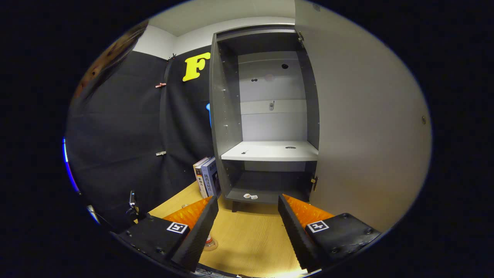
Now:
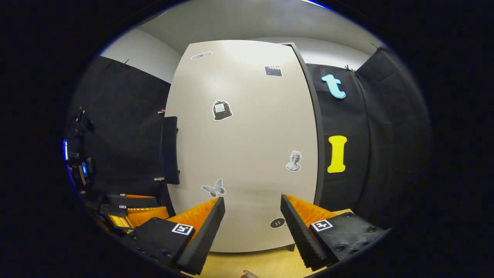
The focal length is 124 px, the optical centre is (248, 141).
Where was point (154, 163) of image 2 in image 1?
[155, 138]
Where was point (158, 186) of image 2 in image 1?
[161, 161]
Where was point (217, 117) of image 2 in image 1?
moved
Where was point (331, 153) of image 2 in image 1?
hidden
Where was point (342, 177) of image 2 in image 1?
hidden
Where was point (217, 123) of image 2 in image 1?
moved
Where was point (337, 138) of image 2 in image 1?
hidden
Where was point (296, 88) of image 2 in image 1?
moved
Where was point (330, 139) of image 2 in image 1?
hidden
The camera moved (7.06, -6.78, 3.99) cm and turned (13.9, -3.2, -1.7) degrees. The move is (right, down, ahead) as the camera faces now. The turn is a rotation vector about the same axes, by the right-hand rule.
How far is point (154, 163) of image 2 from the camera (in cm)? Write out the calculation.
Match in image 1: (155, 138)
Lens distortion: too large to triangulate
Estimated depth: about 87.7 cm
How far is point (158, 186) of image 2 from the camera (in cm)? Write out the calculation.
Match in image 1: (161, 161)
Lens distortion: too large to triangulate
Estimated depth: about 85.8 cm
